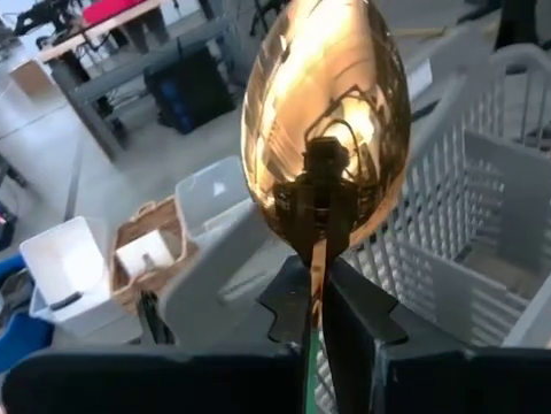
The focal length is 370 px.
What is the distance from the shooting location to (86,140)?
11.022 feet

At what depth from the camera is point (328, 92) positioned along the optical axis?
0.092 m

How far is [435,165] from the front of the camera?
0.248 metres

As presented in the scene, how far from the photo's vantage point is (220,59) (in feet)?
9.968

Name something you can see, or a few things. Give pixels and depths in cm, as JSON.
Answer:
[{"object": "caddy", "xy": [497, 219], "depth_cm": 29.9}, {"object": "gold spoon", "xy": [325, 115], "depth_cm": 9.2}]

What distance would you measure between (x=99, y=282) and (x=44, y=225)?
132.8 centimetres

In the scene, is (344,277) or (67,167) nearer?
(344,277)

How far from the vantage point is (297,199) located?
0.097m

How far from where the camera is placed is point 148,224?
5.511ft

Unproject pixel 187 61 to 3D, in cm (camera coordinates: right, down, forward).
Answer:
(-59.2, -97.9, 250.0)

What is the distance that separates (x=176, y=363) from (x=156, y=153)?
283.6 centimetres

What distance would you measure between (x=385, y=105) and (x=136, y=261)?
1.560 meters

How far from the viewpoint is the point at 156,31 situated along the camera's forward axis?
2.643 meters

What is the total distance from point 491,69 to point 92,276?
5.266ft

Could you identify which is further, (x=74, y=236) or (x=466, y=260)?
(x=74, y=236)

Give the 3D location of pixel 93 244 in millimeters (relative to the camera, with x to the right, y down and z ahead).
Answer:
(-760, 156, 1534)

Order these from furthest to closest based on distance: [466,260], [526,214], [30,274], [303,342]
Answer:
1. [30,274]
2. [466,260]
3. [526,214]
4. [303,342]

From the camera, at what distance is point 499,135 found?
10.68 inches
